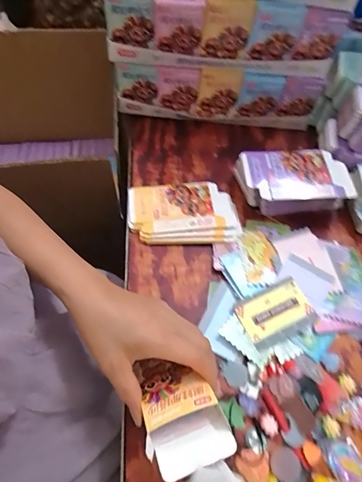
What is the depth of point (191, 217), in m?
0.470
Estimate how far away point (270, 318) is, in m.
0.398
